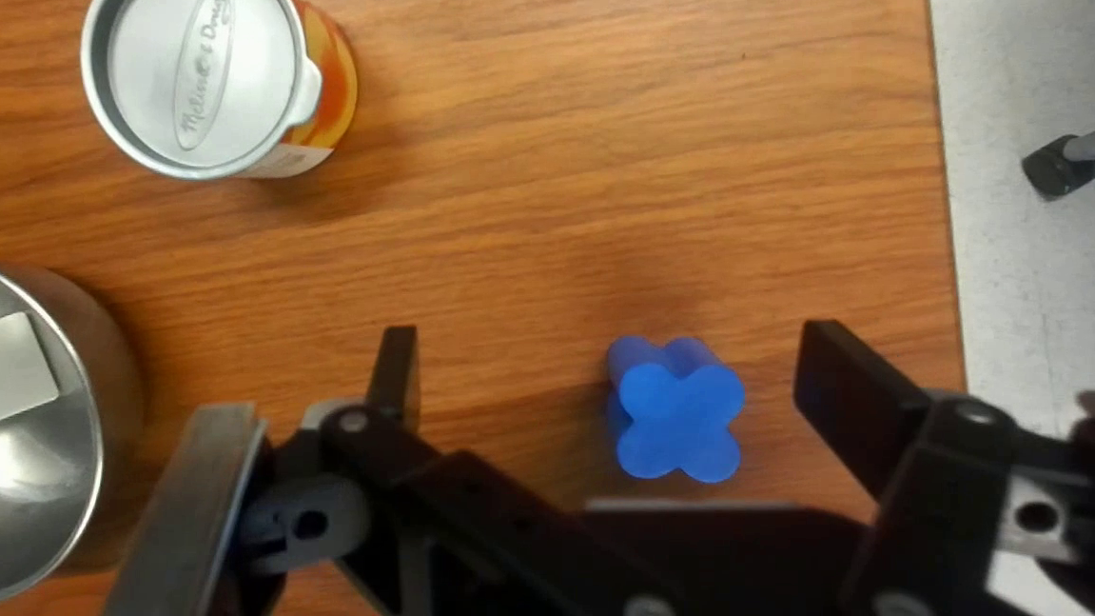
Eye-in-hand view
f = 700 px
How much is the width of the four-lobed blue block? 40 millimetres
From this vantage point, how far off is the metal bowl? 229 millimetres
